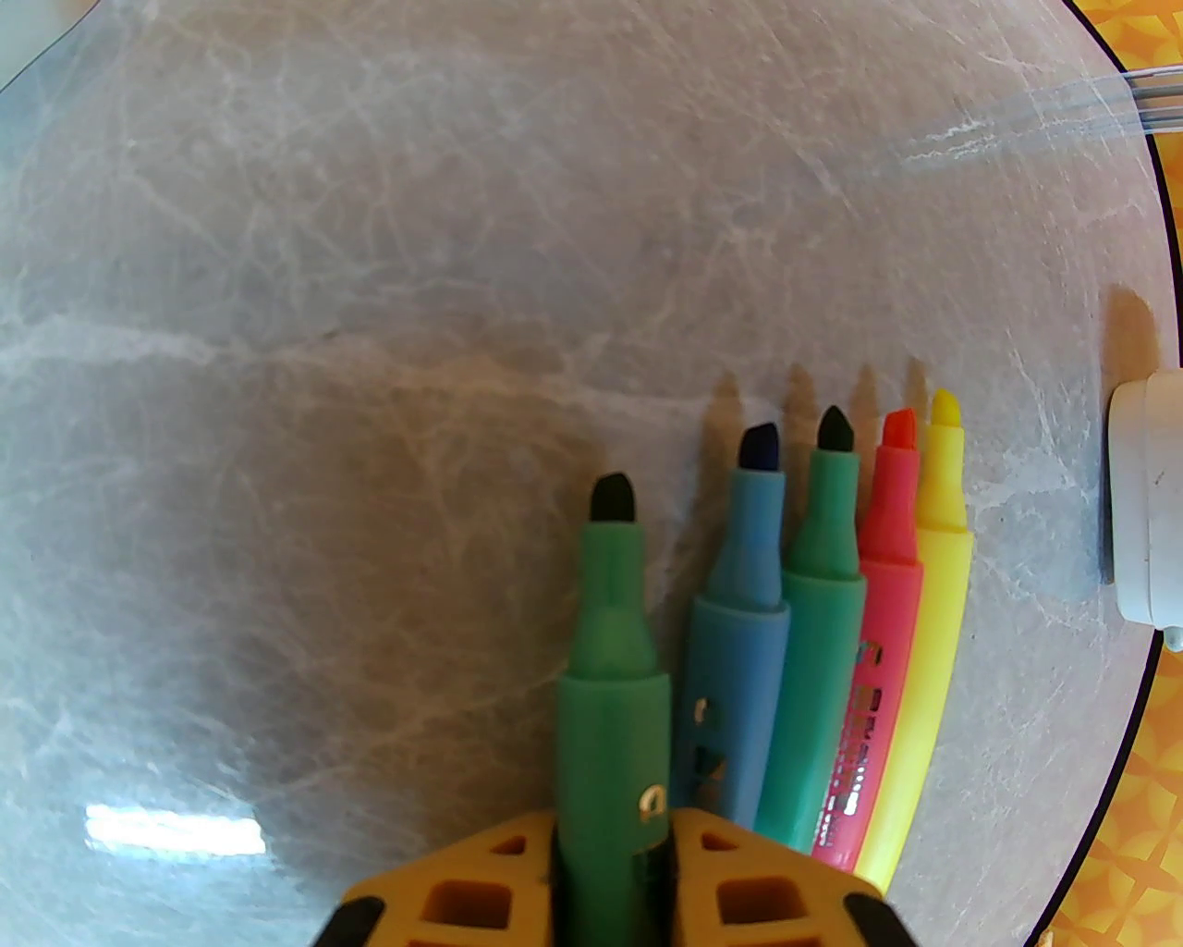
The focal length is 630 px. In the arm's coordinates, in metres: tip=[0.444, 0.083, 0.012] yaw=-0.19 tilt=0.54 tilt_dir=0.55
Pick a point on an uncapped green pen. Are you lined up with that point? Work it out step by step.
Uncapped green pen: at (610, 647)
Where the gripper would land: (612, 817)
Error right in the picture ≈ -0.006 m
Error up in the picture ≈ 0.035 m
Picture right, in the arm's axes = (cos(yaw), sin(yaw)) = (cos(-0.19), sin(-0.19)) = (0.982, -0.189)
Picture up, in the arm's axes = (-sin(yaw), cos(yaw)) = (0.189, 0.982)
Move = error right × picture right + error up × picture up = -0.006 × (0.982, -0.189) + 0.035 × (0.189, 0.982) = (0.001, 0.036) m
Target = tip + move = (0.444, 0.083) + (0.001, 0.036) = (0.445, 0.119) m
Distance to move = √(0.001² + 0.036²) = 0.036 m
Lined up (within 0.02 m)? 0.036 ≥ 0.02, so no
